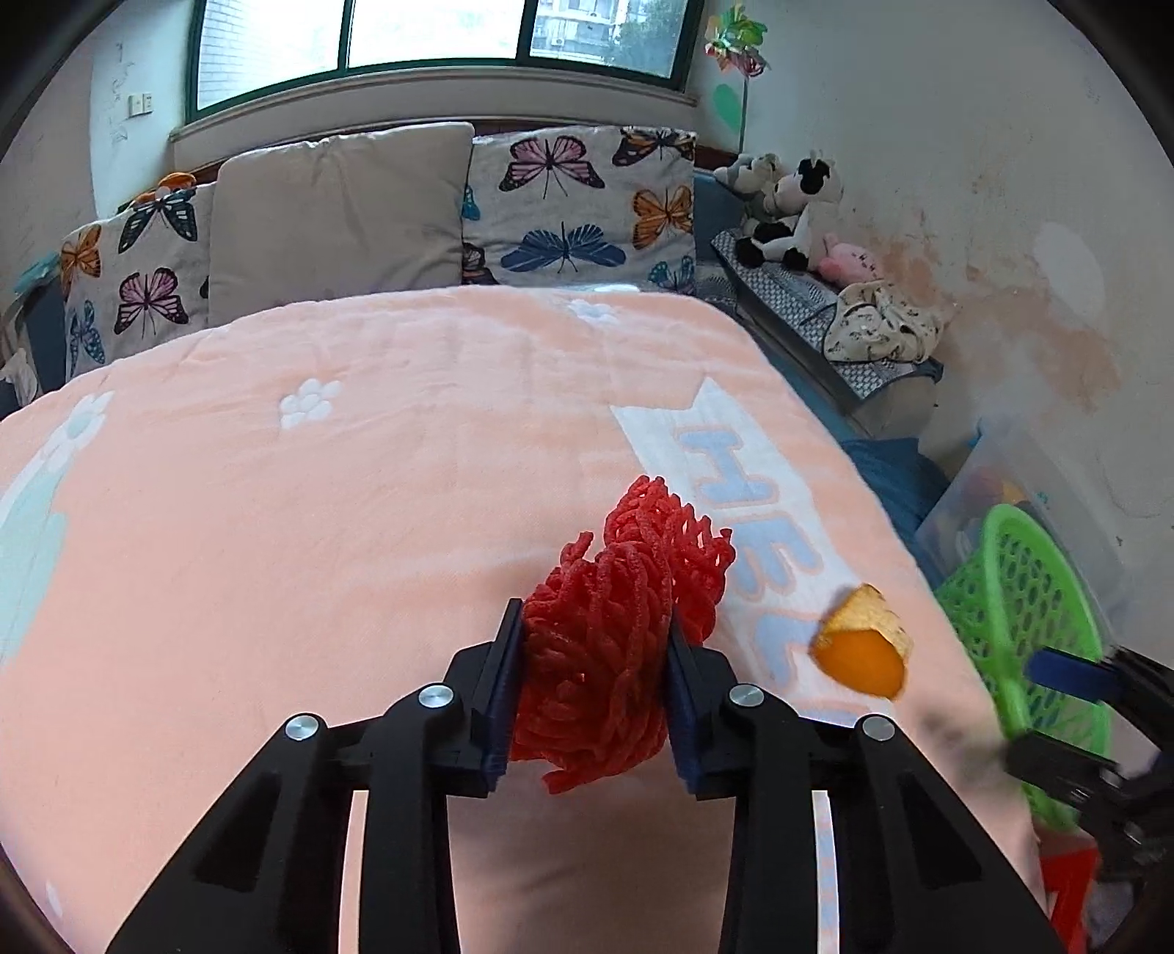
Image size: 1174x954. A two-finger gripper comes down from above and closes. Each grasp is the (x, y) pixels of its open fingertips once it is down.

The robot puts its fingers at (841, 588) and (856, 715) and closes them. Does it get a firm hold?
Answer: Yes

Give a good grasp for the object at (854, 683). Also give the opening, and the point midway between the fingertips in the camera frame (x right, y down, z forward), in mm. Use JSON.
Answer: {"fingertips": [[785, 643], [914, 647]], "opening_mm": 80, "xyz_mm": [122, 65, 168]}

